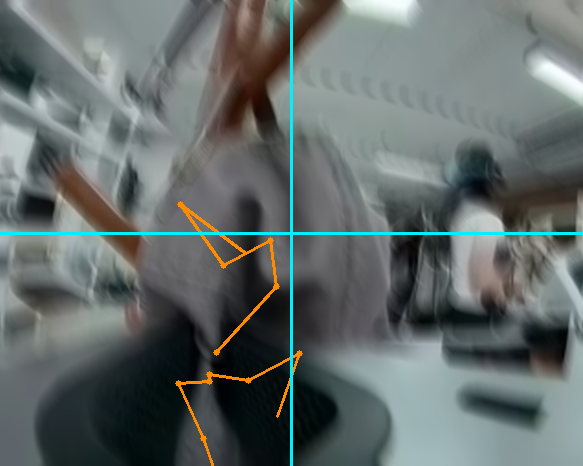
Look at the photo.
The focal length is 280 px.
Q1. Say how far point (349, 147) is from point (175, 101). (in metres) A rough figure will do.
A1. About 3.3 m.

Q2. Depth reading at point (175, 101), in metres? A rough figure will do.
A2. About 3.9 m.

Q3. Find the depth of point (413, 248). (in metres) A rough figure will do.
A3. About 1.4 m.

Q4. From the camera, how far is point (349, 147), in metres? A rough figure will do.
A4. About 5.1 m.

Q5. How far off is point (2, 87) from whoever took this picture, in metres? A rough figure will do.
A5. About 0.7 m.

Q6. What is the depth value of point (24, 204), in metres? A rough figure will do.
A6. About 2.8 m.

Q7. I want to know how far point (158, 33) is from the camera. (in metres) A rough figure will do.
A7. About 2.3 m.

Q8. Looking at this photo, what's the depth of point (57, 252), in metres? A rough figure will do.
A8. About 2.1 m.

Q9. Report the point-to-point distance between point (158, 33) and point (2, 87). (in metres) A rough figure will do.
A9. About 2.2 m.

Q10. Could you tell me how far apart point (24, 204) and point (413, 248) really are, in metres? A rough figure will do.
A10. About 4.7 m.

